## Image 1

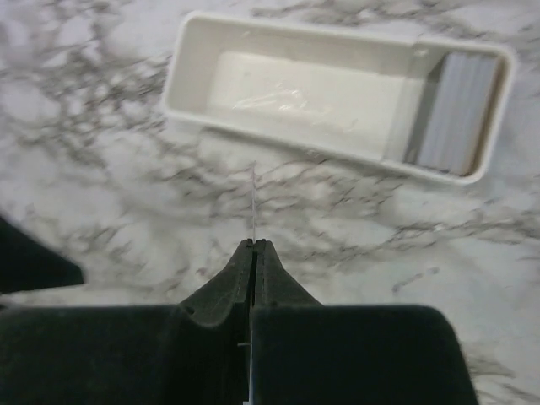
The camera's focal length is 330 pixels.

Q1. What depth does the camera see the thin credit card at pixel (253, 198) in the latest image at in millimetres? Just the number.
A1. 339

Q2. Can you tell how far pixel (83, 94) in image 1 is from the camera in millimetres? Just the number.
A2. 410

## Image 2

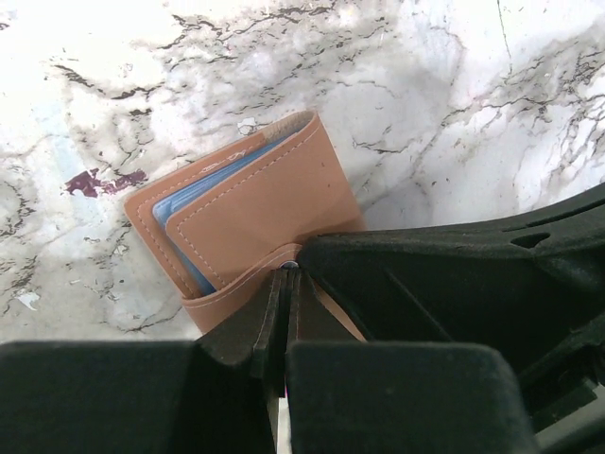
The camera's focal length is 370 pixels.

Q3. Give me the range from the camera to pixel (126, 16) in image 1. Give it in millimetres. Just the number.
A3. 394

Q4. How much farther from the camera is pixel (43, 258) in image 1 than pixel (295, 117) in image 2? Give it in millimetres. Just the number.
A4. 100

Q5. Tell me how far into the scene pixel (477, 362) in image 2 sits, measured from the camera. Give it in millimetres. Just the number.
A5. 33

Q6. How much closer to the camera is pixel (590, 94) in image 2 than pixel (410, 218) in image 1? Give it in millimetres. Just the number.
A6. 88

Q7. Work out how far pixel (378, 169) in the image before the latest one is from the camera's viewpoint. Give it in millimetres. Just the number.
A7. 303

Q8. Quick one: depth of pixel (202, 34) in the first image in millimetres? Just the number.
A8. 311

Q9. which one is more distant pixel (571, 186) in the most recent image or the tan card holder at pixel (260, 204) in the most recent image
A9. pixel (571, 186) in the most recent image

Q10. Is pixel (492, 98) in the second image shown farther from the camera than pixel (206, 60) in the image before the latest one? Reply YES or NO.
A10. NO

